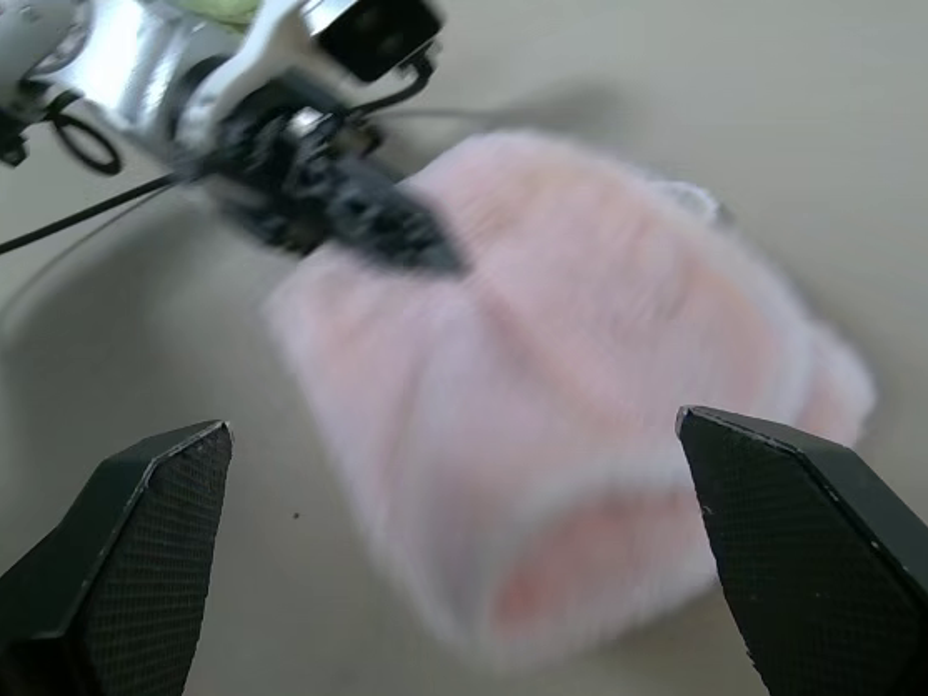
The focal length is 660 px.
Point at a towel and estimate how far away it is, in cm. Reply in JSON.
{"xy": [605, 383], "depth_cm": 16.5}
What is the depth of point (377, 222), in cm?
21.7
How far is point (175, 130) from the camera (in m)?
0.25
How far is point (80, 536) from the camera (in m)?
0.07
